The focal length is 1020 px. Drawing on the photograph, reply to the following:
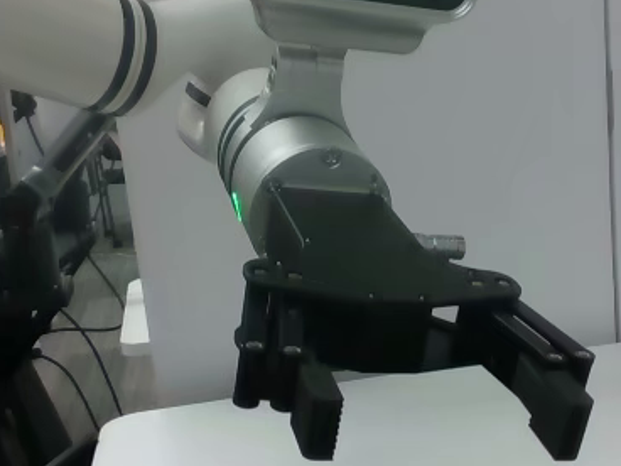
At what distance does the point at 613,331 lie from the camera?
0.87 meters

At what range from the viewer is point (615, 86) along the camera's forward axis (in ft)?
2.73

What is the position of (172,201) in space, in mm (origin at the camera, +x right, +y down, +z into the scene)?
(-110, -25, 827)

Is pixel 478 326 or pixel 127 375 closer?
pixel 478 326

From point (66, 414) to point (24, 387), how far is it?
18.0 cm

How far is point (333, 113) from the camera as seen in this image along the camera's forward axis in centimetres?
43.6

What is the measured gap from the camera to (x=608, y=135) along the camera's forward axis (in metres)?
0.84

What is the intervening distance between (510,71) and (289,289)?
1.802ft

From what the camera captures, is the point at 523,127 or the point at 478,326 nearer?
the point at 478,326

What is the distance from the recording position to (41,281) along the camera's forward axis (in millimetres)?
1458

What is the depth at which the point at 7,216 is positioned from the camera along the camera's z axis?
56.38 inches

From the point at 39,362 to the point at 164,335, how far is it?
39.32 inches

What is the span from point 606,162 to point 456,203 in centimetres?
12.9

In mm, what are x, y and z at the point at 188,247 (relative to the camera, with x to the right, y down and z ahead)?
(-100, 12, 836)

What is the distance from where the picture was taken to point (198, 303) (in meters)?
0.85

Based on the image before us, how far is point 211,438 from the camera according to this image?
2.469 ft

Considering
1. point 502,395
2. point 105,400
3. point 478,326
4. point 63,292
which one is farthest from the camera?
point 105,400

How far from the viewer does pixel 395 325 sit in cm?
32.8

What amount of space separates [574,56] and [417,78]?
5.03 inches

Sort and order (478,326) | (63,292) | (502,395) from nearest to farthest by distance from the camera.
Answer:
(478,326) → (502,395) → (63,292)

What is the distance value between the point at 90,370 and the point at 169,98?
1.10 m

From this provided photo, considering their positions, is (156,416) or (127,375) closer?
(156,416)

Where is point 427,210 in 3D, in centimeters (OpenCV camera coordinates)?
(9.7, -1.9, 83.9)
